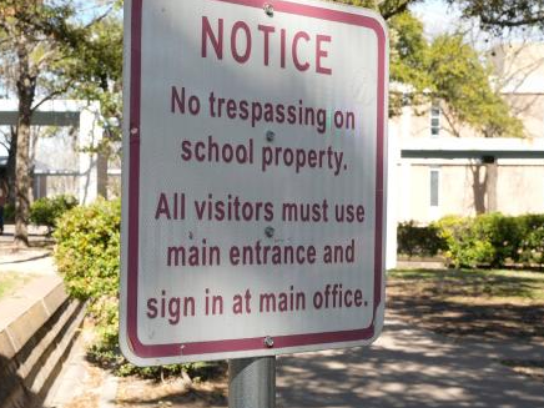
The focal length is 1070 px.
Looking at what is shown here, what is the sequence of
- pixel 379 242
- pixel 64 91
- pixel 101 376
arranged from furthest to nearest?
pixel 64 91 > pixel 101 376 > pixel 379 242

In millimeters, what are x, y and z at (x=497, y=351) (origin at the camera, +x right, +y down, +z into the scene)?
(2509, 1657, 12386)

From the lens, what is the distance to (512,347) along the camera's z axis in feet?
41.8

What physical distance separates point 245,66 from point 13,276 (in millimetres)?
13873

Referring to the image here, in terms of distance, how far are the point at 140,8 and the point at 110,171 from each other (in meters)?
49.7

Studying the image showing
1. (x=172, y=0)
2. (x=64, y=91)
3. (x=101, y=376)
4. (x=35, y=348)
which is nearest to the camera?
(x=172, y=0)

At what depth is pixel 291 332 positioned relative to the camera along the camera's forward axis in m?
1.94

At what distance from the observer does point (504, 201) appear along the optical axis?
51733mm

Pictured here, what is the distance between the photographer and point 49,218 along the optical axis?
3655 cm

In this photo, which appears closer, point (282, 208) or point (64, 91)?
point (282, 208)

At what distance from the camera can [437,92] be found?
123 ft

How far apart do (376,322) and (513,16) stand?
15622mm

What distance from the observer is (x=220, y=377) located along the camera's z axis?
1019cm

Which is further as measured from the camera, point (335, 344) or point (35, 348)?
point (35, 348)

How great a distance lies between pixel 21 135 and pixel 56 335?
2012 centimetres

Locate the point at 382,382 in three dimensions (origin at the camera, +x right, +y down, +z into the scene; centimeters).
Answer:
(99, 161, 983)

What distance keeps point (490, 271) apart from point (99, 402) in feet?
66.8

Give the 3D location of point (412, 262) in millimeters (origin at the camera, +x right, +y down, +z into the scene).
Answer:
(3950, 1671, 31069)

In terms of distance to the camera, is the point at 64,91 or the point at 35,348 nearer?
the point at 35,348

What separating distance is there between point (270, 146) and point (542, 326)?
1399 cm

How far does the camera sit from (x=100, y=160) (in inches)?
1140

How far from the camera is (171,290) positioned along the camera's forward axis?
5.79 feet

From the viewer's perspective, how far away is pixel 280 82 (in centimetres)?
193
